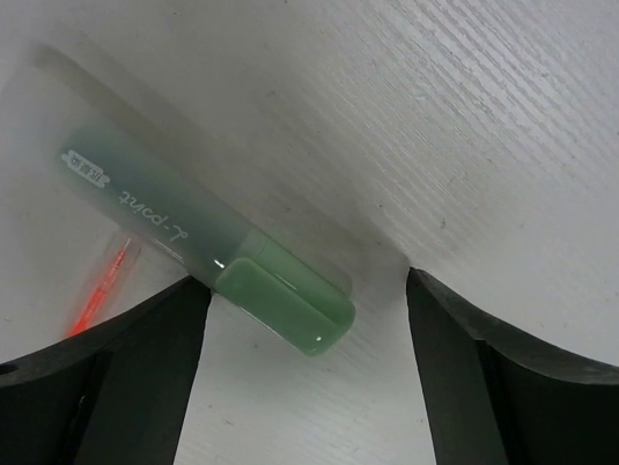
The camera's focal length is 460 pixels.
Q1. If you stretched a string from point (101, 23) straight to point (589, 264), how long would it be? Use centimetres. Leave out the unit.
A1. 17.2

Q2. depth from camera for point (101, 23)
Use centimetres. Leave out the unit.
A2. 12.2

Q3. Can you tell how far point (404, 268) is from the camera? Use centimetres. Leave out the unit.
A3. 15.5

